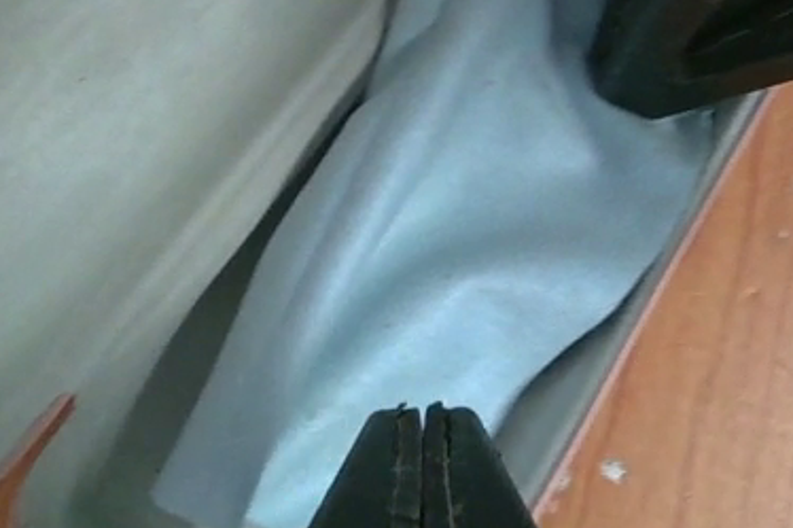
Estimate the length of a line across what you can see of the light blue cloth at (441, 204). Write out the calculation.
Real size ≈ 5.6 cm
Endpoints: (331, 149), (625, 297)
Size in pixels = √((625 − 331)² + (297 − 149)²) = 329 px
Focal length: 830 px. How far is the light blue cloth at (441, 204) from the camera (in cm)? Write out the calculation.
Depth = focal length × real size / size in pixels = 830 × 5.6 / 329 = 14.1 cm
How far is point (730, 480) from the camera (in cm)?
14.6
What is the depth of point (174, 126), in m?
0.134
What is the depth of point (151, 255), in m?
0.140
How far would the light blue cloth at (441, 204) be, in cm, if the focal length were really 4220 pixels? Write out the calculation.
Depth = focal length × real size / size in pixels = 4220 × 5.6 / 329 = 71.8 cm
